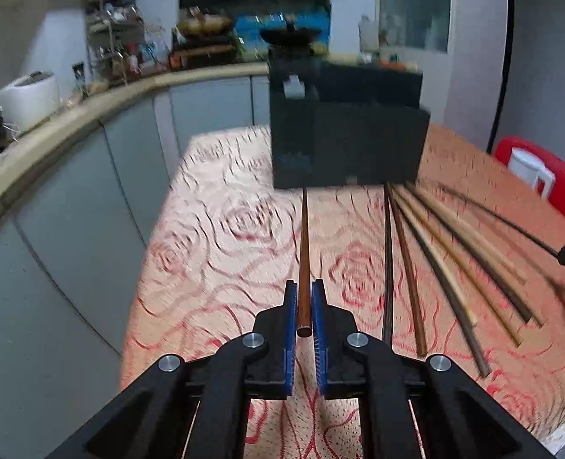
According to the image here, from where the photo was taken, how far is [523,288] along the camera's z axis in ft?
0.634

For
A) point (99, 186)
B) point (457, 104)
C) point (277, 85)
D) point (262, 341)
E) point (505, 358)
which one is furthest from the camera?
point (457, 104)

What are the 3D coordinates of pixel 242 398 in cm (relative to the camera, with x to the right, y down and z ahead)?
(-1.0, 3.9, 5.3)

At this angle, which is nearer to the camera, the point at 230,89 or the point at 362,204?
the point at 362,204

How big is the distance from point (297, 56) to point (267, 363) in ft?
4.912

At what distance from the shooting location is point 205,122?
1.095 m

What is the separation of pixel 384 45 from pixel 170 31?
4.247 ft

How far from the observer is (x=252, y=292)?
22.3 cm

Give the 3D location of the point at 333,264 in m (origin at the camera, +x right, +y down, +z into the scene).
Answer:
(0.048, 0.033, 0.245)

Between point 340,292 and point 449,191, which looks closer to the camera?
point 340,292

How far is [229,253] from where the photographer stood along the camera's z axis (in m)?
0.262

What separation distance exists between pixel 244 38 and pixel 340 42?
0.594 m

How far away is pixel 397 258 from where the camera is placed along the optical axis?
247mm

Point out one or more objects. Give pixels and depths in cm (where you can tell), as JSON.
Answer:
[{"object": "black holder box", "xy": [344, 140], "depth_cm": 30.7}, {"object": "reddish-brown chopstick", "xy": [304, 257]}]

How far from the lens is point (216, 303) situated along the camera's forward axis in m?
0.216

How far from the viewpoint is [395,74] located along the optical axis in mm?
289

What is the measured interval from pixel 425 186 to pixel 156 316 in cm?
38.2

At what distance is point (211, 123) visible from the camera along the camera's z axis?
43.27 inches
